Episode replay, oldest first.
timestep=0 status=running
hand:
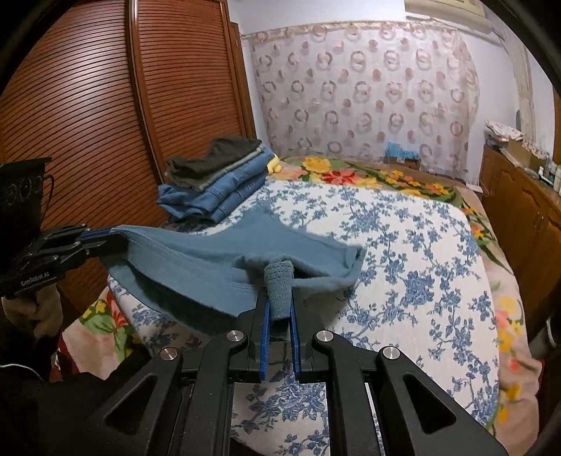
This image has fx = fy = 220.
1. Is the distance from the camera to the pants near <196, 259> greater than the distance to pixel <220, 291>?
Yep
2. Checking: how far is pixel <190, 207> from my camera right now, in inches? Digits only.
16.7
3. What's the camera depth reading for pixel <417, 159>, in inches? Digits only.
60.0
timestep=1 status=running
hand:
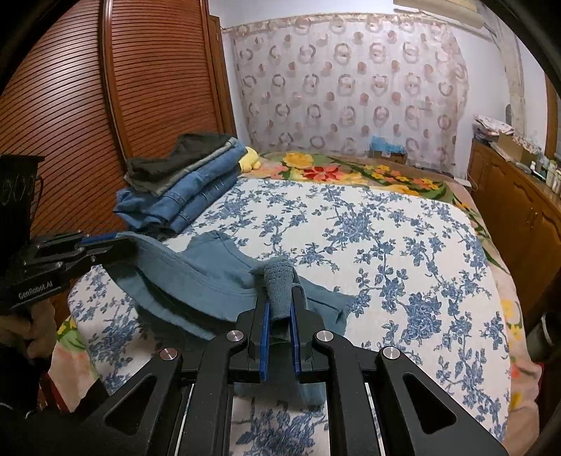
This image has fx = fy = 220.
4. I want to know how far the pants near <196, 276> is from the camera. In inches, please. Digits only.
5.7
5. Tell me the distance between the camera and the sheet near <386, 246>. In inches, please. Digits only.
10.9
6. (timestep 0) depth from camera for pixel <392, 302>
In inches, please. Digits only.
9.4
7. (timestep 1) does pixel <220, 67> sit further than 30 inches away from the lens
Yep
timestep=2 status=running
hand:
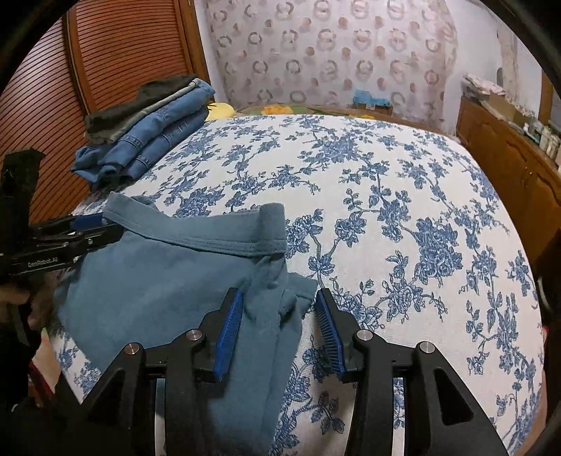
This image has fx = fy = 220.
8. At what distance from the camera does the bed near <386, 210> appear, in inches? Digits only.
6.8
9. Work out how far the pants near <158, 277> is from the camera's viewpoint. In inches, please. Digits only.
5.6
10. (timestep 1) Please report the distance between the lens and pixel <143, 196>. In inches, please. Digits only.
13.3
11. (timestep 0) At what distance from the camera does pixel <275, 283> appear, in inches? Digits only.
4.2
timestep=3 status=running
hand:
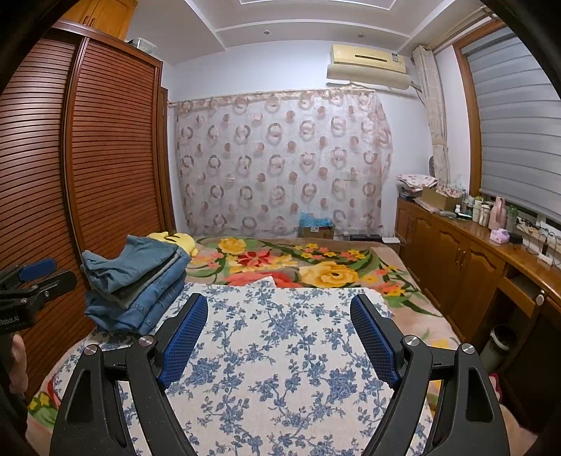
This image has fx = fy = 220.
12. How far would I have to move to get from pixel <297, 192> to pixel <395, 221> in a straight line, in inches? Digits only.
44.2
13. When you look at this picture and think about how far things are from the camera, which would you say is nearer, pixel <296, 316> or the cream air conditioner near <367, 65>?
pixel <296, 316>
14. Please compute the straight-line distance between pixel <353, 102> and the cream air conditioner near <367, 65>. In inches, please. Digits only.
18.3
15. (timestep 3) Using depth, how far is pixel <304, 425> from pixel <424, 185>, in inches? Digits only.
79.9
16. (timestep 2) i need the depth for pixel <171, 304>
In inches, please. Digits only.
5.0
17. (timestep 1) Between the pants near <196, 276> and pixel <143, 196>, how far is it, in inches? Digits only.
11.3
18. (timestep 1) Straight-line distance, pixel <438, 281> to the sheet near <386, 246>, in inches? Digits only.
3.6
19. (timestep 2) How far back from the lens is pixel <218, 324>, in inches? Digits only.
3.3
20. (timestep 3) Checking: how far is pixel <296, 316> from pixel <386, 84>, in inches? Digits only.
94.5
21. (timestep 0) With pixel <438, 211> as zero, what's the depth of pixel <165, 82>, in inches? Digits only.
14.0
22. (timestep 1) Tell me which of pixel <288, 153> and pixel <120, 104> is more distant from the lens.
pixel <288, 153>
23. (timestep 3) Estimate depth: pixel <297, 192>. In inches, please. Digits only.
85.0
